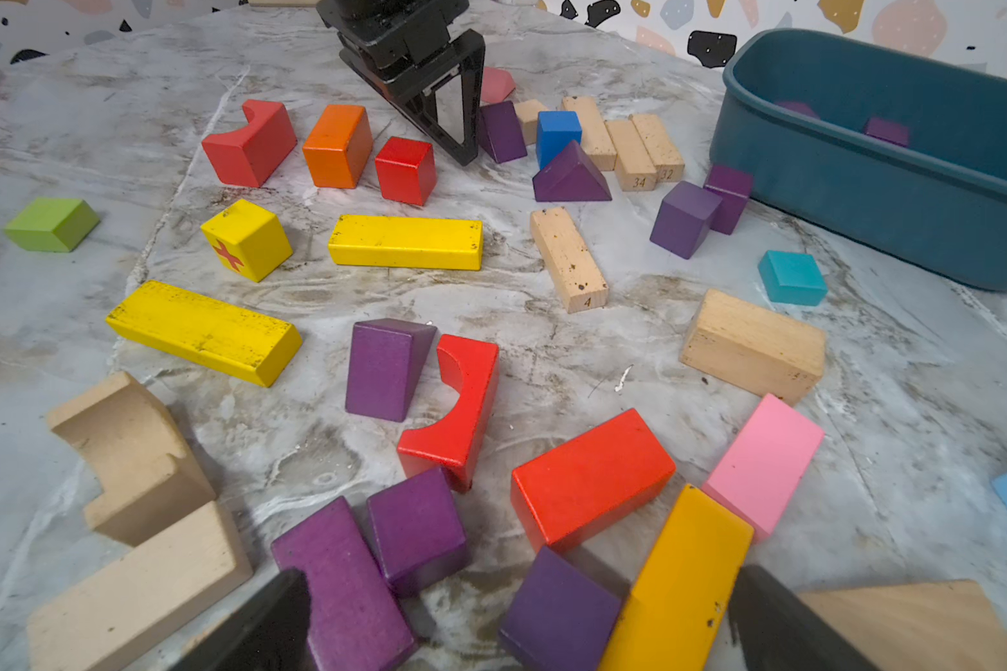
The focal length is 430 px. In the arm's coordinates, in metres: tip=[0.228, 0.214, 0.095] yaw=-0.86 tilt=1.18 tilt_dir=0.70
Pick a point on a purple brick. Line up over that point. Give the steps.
Purple brick: at (559, 621)
Spot straight below the gripper: (520, 633)
Offset right in the picture ~ 0.012 m
Offset up in the picture ~ 0.004 m
Picture right, in the arm's axes = (cos(yaw), sin(yaw)) = (cos(-0.86), sin(-0.86)) = (0.652, -0.758)
Picture up, in the arm's axes = (-sin(yaw), cos(yaw)) = (0.758, 0.652)
Move = offset right * picture right + offset up * picture up = 0.012 * (0.652, -0.758) + 0.004 * (0.758, 0.652) = (0.011, -0.006) m
New position = tip + move = (0.228, 0.214) + (0.011, -0.006) = (0.239, 0.208) m
Distance to move = sqrt(0.011**2 + (-0.006)**2) = 0.013 m
Lined up before moving (within 0.02 m)? 0.013 < 0.02, so yes
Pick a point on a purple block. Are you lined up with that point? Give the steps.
Purple block: at (362, 642)
Spot straight below the gripper: (520, 633)
Offset right in the picture ~ -0.051 m
Offset up in the picture ~ -0.001 m
Picture right, in the arm's axes = (cos(yaw), sin(yaw)) = (cos(-0.86), sin(-0.86)) = (0.652, -0.758)
Picture up, in the arm's axes = (-sin(yaw), cos(yaw)) = (0.758, 0.652)
Move = offset right * picture right + offset up * picture up = -0.051 * (0.652, -0.758) + (-0.001) * (0.758, 0.652) = (-0.034, 0.038) m
New position = tip + move = (0.228, 0.214) + (-0.034, 0.038) = (0.194, 0.252) m
Distance to move = sqrt((-0.034)**2 + 0.038**2) = 0.051 m
Lined up (within 0.02 m)? 0.051 >= 0.02, so no
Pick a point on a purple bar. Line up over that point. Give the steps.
Purple bar: at (731, 184)
Spot straight below the gripper: (520, 633)
Offset right in the picture ~ 0.137 m
Offset up in the picture ~ 0.241 m
Picture right, in the arm's axes = (cos(yaw), sin(yaw)) = (cos(-0.86), sin(-0.86)) = (0.652, -0.758)
Picture up, in the arm's axes = (-sin(yaw), cos(yaw)) = (0.758, 0.652)
Move = offset right * picture right + offset up * picture up = 0.137 * (0.652, -0.758) + 0.241 * (0.758, 0.652) = (0.272, 0.053) m
New position = tip + move = (0.228, 0.214) + (0.272, 0.053) = (0.500, 0.267) m
Distance to move = sqrt(0.272**2 + 0.053**2) = 0.277 m
Lined up before moving (within 0.02 m)? 0.277 >= 0.02, so no
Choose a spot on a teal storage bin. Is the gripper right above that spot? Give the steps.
Teal storage bin: at (950, 219)
Spot straight below the gripper: (520, 633)
Offset right in the picture ~ 0.255 m
Offset up in the picture ~ 0.200 m
Picture right, in the arm's axes = (cos(yaw), sin(yaw)) = (cos(-0.86), sin(-0.86)) = (0.652, -0.758)
Picture up, in the arm's axes = (-sin(yaw), cos(yaw)) = (0.758, 0.652)
Move = offset right * picture right + offset up * picture up = 0.255 * (0.652, -0.758) + 0.200 * (0.758, 0.652) = (0.318, -0.063) m
New position = tip + move = (0.228, 0.214) + (0.318, -0.063) = (0.546, 0.151) m
Distance to move = sqrt(0.318**2 + (-0.063)**2) = 0.324 m
Lined up (within 0.02 m)? 0.324 >= 0.02, so no
